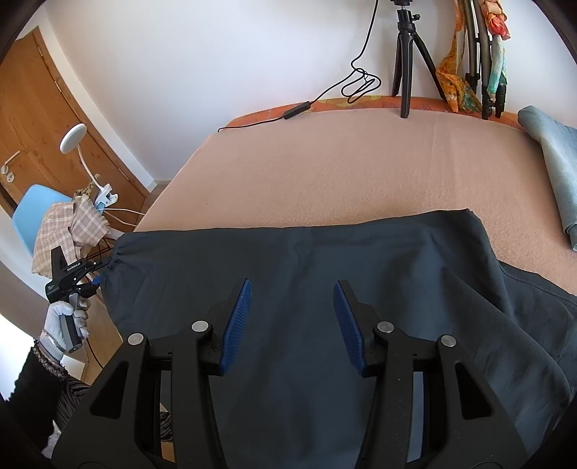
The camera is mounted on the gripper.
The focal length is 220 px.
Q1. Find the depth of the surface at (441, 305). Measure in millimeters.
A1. 134

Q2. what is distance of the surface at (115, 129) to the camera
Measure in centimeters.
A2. 110.6

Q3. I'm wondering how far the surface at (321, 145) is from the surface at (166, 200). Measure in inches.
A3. 14.5

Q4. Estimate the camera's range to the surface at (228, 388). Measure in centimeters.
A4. 15.8

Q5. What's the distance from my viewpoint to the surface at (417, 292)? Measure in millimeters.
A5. 147

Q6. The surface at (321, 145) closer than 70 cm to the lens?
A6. Yes

